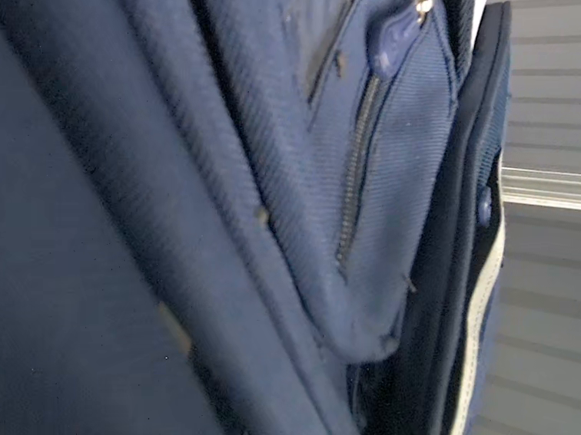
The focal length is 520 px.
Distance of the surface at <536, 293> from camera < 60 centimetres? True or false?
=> False.
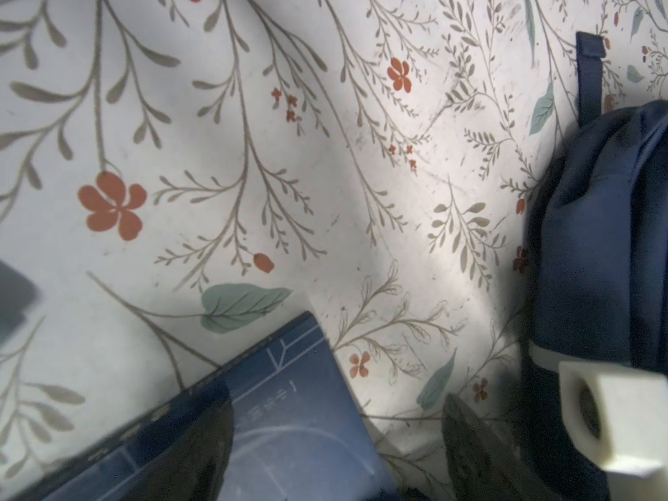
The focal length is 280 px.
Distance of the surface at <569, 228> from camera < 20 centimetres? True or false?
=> True.
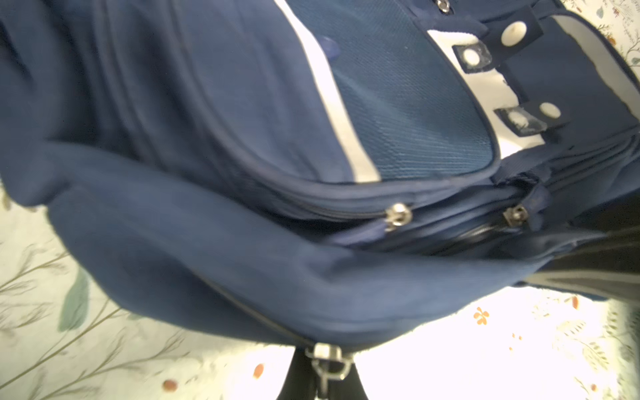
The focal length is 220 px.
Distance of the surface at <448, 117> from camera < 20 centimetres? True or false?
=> True.
